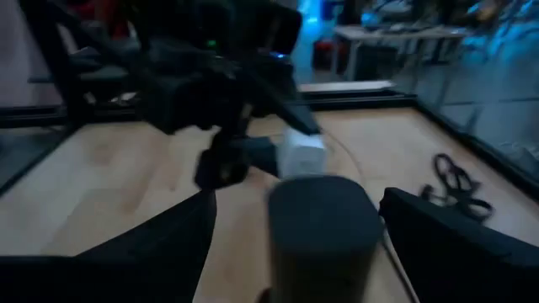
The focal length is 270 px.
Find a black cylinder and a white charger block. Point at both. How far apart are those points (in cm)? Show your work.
Black cylinder: at (324, 220), depth: about 13.0 cm
White charger block: at (301, 156), depth: about 19.6 cm
Difference in the image plane: about 3.0 cm
Depth difference = 19.6 - 13.0 = 6.6 cm
Total distance = sqrt(difference in the image plane^2 + depth difference^2) = sqrt(3.0^2 + 6.6^2) = 7.2 cm
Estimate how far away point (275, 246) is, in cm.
12.4
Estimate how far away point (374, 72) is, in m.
3.064
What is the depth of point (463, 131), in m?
0.477
